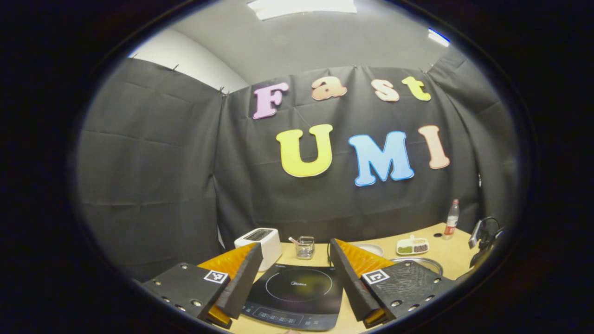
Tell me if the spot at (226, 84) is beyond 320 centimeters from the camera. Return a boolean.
False
